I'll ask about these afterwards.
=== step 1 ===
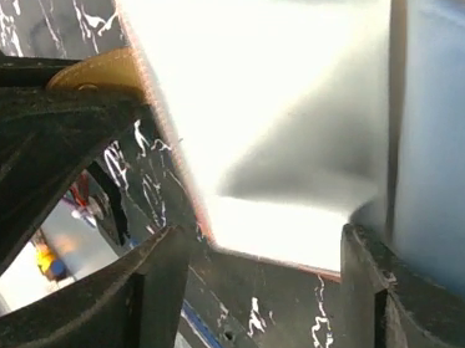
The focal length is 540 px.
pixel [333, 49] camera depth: 110 mm
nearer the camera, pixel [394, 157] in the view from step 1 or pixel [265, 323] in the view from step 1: Pixel [394, 157] in the view from step 1
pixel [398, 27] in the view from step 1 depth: 101 mm
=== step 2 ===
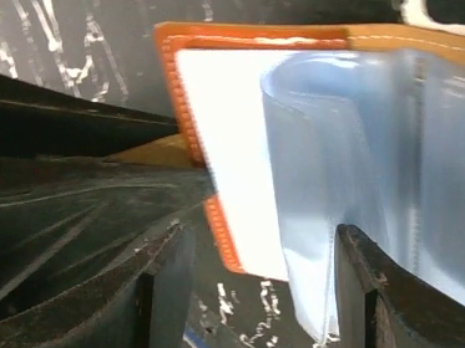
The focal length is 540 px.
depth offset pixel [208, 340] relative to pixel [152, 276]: 278 mm
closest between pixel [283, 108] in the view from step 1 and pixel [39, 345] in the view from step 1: Pixel [39, 345] in the view from step 1
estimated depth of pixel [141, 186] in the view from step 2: 164 mm
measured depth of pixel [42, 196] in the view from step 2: 144 mm
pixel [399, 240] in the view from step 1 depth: 125 mm
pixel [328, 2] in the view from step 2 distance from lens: 143 mm
